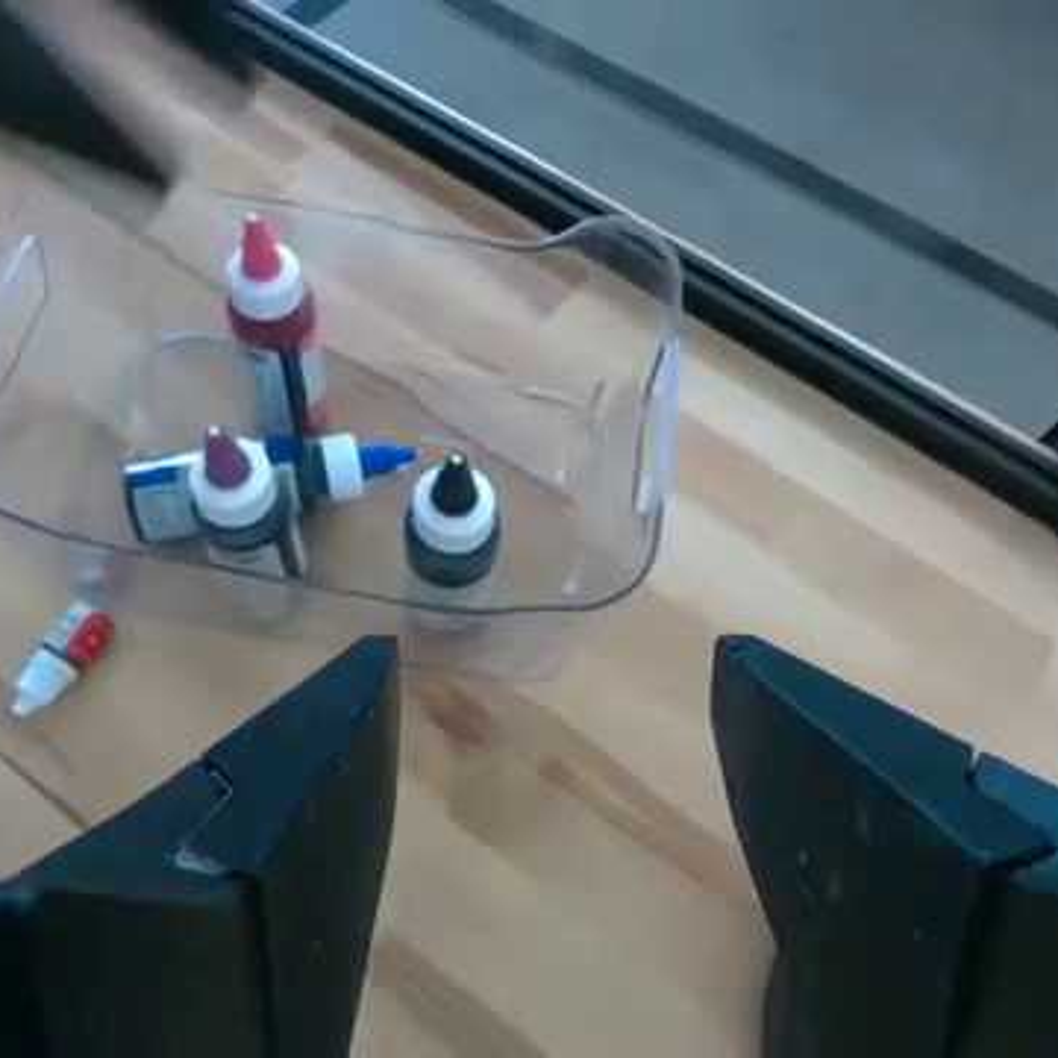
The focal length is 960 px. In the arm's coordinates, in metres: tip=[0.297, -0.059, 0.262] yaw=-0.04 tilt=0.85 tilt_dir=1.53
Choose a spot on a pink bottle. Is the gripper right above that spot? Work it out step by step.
Pink bottle: pixel (271, 298)
Going straight down, the gripper lands at: (519, 924)
Offset right in the image ≈ -0.081 m
Offset up in the image ≈ 0.176 m
Image right, in the arm's axes = (cos(yaw), sin(yaw)) = (cos(-0.04), sin(-0.04)) = (0.999, -0.040)
Image up, in the arm's axes = (-sin(yaw), cos(yaw)) = (0.040, 0.999)
Move = offset right × image right + offset up × image up = -0.081 × (0.999, -0.040) + 0.176 × (0.040, 0.999) = (-0.074, 0.179) m
Target = tip + move = (0.297, -0.059) + (-0.074, 0.179) = (0.223, 0.120) m
Distance to move = √((-0.074)² + 0.179²) = 0.194 m
Lined up (within 0.02 m)? 0.194 ≥ 0.02, so no
